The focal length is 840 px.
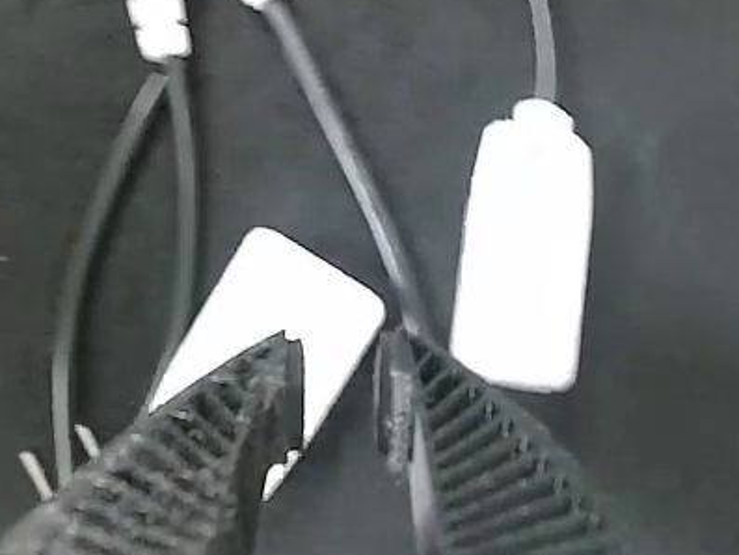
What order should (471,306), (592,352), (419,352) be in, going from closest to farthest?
(419,352)
(471,306)
(592,352)

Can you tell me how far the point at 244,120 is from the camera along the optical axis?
188mm

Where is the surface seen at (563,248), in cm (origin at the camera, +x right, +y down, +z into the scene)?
(3.7, -0.6, 16.2)

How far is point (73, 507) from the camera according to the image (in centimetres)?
9.3

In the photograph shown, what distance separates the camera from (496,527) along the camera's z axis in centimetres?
9.3

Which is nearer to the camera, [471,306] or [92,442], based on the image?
[471,306]

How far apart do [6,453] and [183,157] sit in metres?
0.07

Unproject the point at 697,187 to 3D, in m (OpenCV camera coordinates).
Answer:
(0.071, -0.020, 0.183)

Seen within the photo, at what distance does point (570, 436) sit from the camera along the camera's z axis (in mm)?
181

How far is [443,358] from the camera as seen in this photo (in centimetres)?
12.6

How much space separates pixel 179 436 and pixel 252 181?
92 millimetres

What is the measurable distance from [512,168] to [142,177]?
0.08m

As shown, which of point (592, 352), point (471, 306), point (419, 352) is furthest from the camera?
point (592, 352)

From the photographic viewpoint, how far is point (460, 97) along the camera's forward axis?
187mm

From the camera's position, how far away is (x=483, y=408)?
0.11 meters

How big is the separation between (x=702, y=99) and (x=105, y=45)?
134 millimetres

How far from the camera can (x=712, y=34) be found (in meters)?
0.18

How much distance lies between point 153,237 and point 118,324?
2.1 cm

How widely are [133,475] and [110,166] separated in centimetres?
10.7

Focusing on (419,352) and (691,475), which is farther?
(691,475)

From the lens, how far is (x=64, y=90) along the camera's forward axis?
191mm

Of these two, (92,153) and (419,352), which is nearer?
(419,352)

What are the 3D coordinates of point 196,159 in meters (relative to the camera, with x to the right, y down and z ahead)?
(-0.039, -0.027, 0.188)
